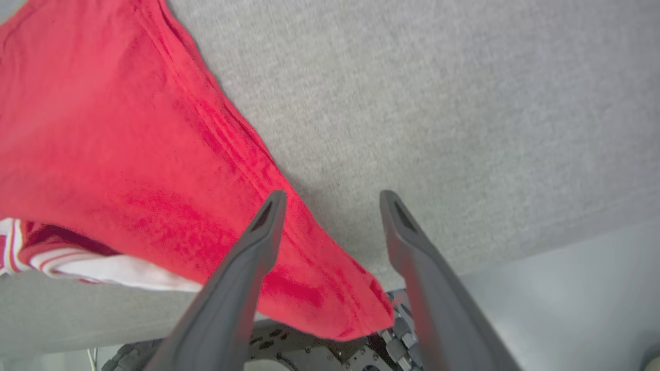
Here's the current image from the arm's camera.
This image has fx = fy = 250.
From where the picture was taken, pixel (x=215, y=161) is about 15cm away.
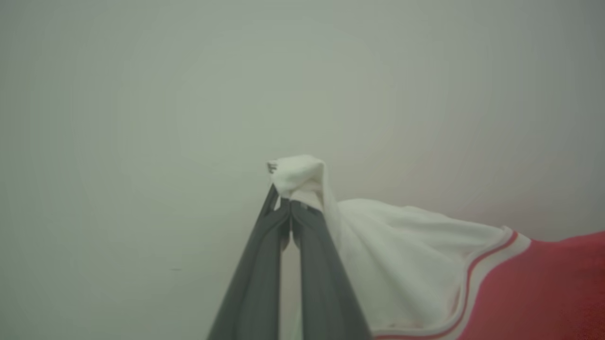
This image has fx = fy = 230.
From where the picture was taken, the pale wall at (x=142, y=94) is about 20cm away.
